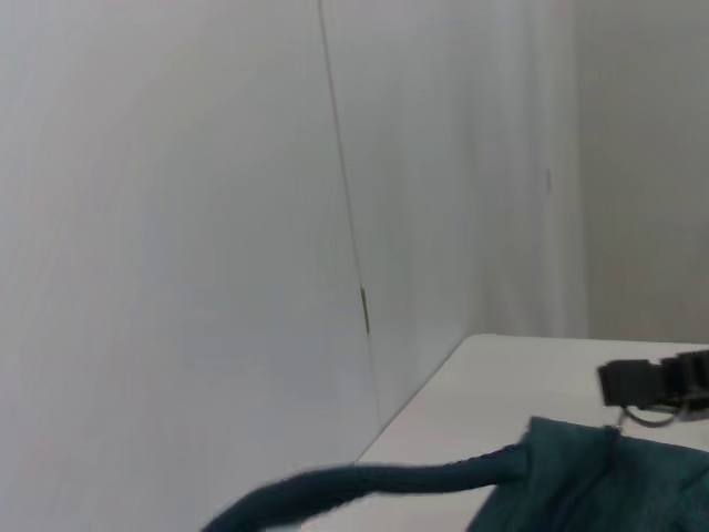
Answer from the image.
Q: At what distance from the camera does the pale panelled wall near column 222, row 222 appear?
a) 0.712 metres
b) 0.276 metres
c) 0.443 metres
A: c
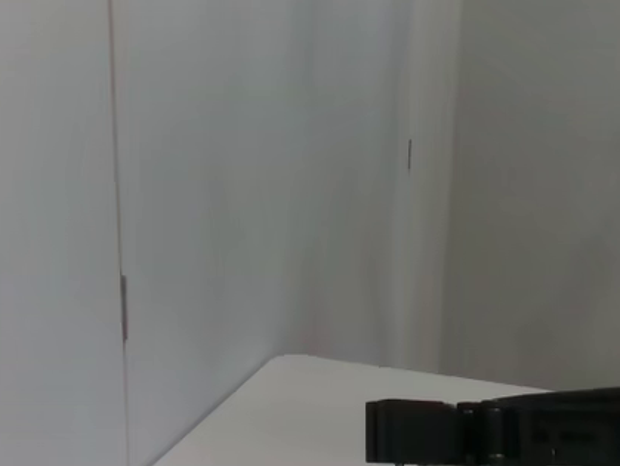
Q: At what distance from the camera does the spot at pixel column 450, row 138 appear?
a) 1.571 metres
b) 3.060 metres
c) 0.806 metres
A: a
